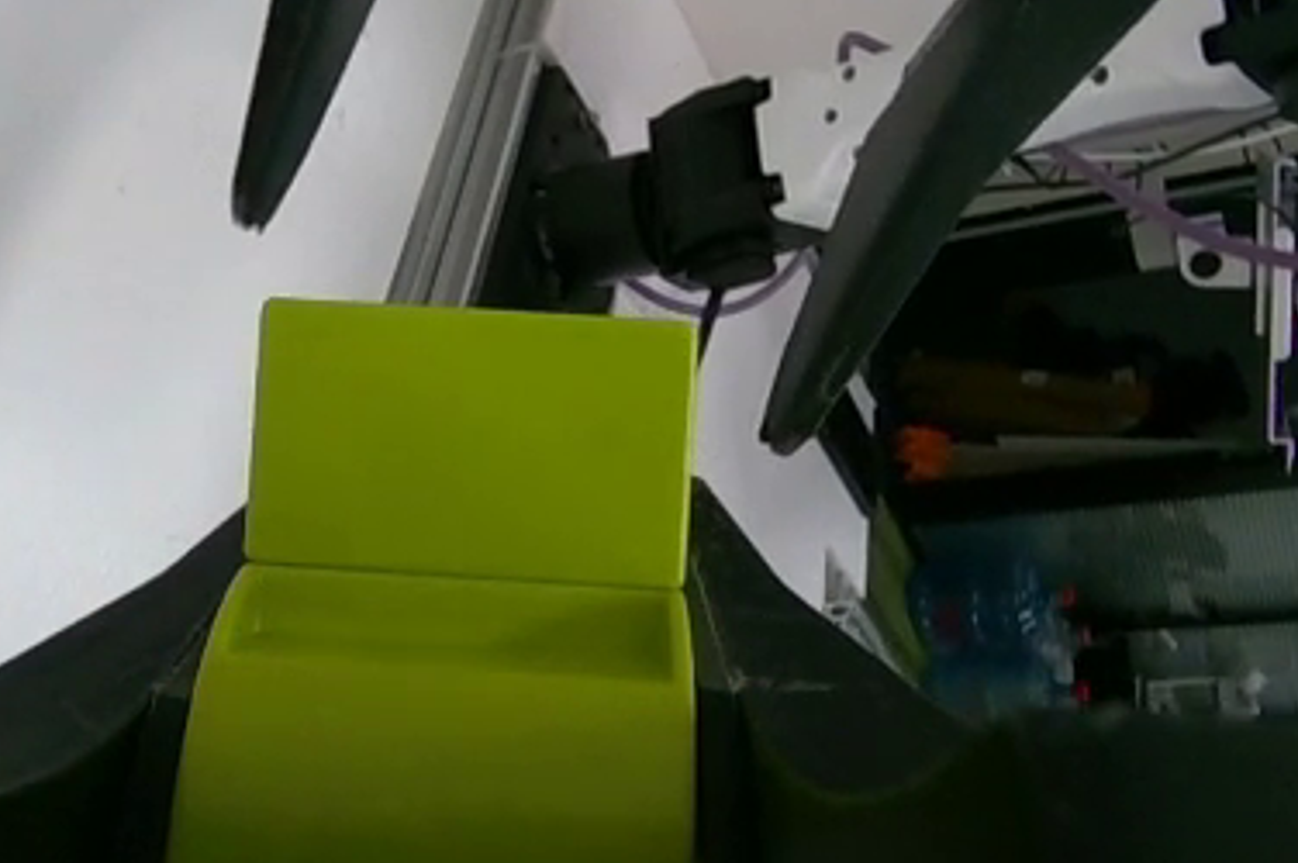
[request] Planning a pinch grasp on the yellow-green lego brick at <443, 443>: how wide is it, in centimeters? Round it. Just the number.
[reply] 2
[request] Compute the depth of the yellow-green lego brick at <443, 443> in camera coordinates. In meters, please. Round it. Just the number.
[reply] 0.10
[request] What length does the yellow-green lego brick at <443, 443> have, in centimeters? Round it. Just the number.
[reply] 3
